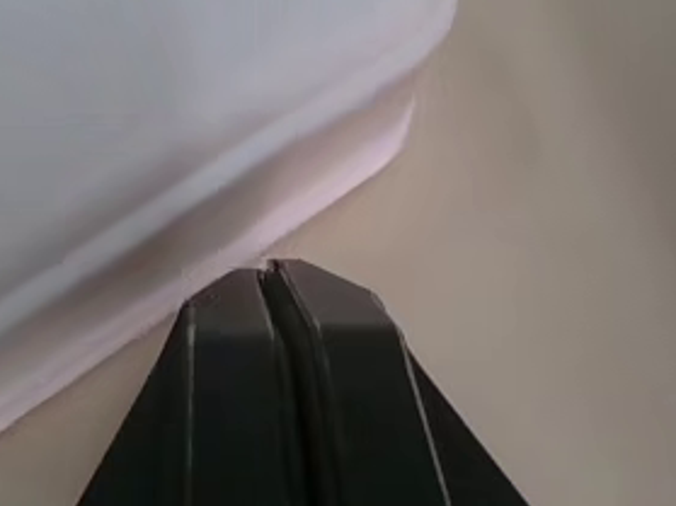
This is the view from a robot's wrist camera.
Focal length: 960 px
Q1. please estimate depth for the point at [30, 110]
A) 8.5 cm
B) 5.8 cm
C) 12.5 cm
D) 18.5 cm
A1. A

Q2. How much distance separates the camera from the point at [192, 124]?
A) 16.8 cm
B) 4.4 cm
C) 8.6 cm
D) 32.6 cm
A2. C

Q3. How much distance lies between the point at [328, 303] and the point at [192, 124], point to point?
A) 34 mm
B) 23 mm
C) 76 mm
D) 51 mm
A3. B

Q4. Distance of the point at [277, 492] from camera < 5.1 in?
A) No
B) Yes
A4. B

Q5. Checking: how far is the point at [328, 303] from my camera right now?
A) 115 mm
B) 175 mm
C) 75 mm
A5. C

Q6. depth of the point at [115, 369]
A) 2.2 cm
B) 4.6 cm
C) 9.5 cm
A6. C

